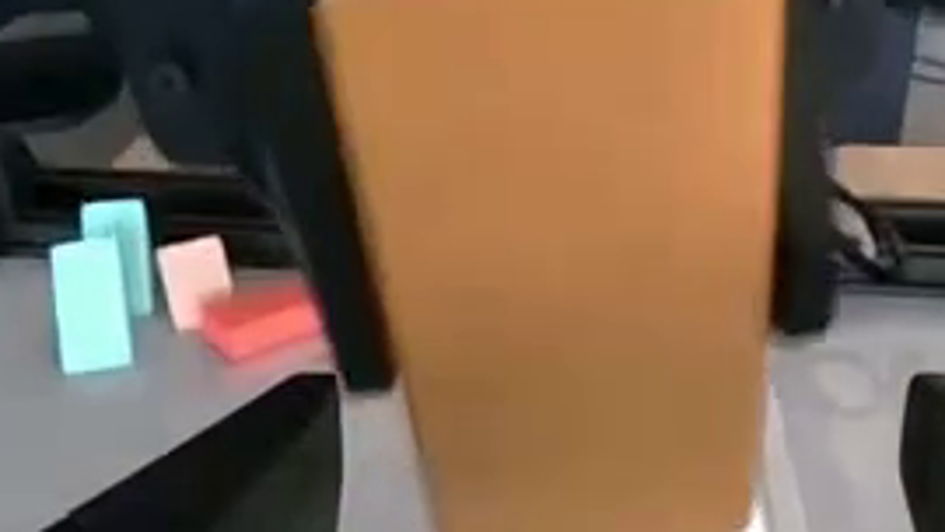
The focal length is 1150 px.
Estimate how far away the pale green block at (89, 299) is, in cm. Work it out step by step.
True size ~ 5.7 cm
Edges: (82, 242), (98, 370)
Size in pixels = sqrt((98 - 82)**2 + (370 - 242)**2) = 129 px
Depth = focal length * true size / size in pixels = 1150 * 5.7 / 129 = 50.8 cm
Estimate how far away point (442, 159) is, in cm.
8.7
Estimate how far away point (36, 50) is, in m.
0.169
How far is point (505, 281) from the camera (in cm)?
9.2
